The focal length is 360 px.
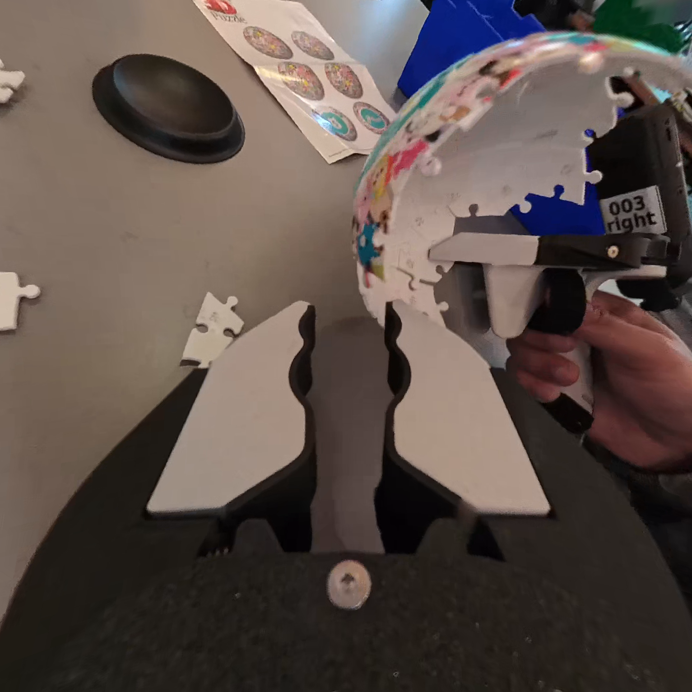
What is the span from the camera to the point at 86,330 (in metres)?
0.167

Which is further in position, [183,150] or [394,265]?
[183,150]

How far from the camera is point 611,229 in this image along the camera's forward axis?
249mm

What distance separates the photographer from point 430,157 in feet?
0.330

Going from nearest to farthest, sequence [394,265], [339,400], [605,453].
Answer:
[394,265]
[339,400]
[605,453]

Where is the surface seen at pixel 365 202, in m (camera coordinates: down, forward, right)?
(-0.049, 0.122, 0.007)

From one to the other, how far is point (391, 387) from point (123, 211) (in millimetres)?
181

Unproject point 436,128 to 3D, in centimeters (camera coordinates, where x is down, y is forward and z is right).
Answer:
(-6.1, 9.9, 2.5)

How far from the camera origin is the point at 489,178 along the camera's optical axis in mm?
180

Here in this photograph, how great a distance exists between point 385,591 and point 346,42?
523mm

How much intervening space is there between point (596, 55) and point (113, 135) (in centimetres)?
24.4

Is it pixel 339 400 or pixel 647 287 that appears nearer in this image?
pixel 339 400

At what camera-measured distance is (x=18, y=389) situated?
14.8cm

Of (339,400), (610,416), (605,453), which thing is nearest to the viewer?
(339,400)

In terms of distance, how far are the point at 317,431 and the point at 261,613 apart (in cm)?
14.9

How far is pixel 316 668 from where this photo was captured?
0.043m

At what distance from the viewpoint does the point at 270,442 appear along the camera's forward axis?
7.5 centimetres

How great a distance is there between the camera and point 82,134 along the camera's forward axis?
0.675ft

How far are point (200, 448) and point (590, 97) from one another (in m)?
0.176

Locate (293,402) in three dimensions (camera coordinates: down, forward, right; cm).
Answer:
(1.3, 8.4, -1.2)

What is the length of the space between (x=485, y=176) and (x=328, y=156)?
0.165 metres

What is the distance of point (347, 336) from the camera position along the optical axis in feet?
0.763

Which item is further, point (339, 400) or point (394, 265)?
point (339, 400)
